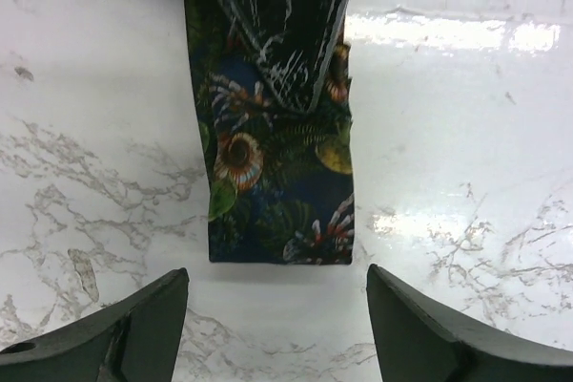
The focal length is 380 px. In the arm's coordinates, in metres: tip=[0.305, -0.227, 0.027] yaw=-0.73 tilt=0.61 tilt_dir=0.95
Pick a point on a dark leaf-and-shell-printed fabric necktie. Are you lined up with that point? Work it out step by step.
Dark leaf-and-shell-printed fabric necktie: at (269, 67)
Where the gripper would land if lowered vertically: (279, 262)
Gap right in the picture ≈ -0.001 m
Gap up in the picture ≈ 0.076 m
Picture right, in the arm's axes = (cos(yaw), sin(yaw)) = (cos(-0.73), sin(-0.73)) = (0.745, -0.667)
Picture up, in the arm's axes = (-sin(yaw), cos(yaw)) = (0.667, 0.745)
Move = gap right · picture right + gap up · picture up = -0.001 · (0.745, -0.667) + 0.076 · (0.667, 0.745) = (0.050, 0.057) m
Target = tip + move = (0.305, -0.227) + (0.050, 0.057) = (0.355, -0.170) m
Length of the move = √(0.050² + 0.057²) = 0.076 m
Lined up (within 0.02 m)? 0.076 ≥ 0.02, so no
